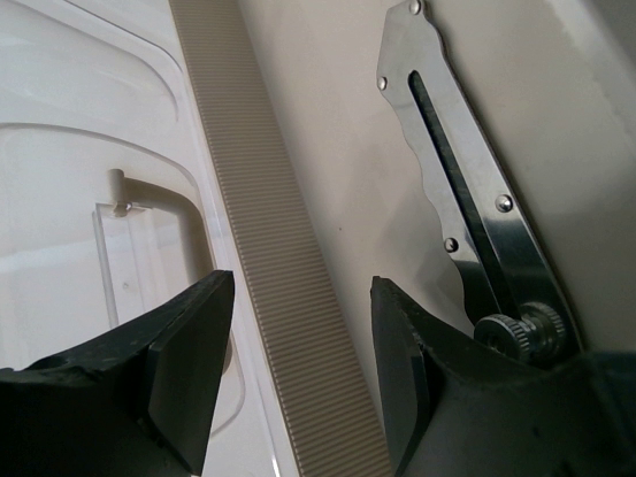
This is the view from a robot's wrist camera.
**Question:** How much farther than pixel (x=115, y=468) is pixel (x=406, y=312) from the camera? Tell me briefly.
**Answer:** About 34 mm further away.

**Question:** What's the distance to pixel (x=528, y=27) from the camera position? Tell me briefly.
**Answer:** Estimated at 114 mm.

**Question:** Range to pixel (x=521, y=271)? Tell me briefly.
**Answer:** Somewhere near 123 mm.

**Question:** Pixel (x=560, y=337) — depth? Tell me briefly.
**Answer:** Looks like 113 mm.

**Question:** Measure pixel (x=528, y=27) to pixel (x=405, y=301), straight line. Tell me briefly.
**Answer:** ~78 mm

